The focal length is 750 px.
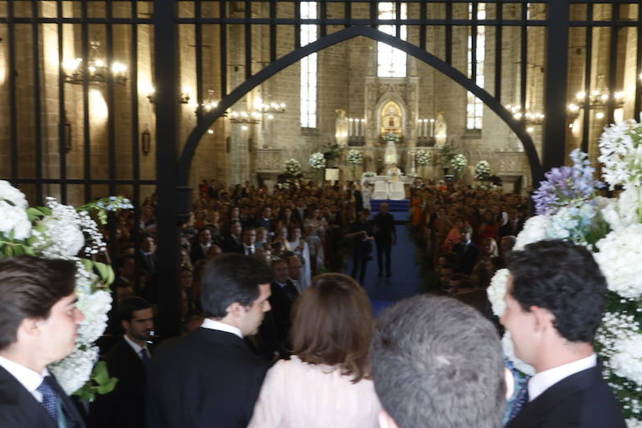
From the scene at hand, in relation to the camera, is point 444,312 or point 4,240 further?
point 4,240

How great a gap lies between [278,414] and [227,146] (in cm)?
1976

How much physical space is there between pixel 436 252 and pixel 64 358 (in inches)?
378

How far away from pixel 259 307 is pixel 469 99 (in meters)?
27.3

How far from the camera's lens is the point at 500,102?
13.2 feet

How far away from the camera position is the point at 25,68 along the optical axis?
962 cm

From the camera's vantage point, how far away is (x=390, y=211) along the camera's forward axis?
23.4 meters

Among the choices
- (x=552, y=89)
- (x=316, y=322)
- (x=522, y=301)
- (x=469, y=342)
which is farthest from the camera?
(x=552, y=89)

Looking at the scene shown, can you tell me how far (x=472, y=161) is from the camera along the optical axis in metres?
28.0

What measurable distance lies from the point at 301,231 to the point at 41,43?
4.11 meters

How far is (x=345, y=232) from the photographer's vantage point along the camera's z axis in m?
13.8

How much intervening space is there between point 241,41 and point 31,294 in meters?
21.5

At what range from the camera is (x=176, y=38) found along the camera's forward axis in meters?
4.37

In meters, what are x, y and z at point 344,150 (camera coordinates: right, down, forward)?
(0.94, -2.48, 29.06)

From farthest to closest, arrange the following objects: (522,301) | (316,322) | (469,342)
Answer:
1. (316,322)
2. (522,301)
3. (469,342)

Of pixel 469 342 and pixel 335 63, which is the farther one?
pixel 335 63

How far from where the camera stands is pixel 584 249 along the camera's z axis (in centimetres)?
203

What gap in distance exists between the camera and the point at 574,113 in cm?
1599

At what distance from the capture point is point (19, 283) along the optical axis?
2.10 meters

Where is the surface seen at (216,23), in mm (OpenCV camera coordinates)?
(-565, -1046, 4147)

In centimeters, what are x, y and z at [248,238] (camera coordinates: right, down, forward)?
(-78, 26, 824)

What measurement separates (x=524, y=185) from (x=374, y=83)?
798cm
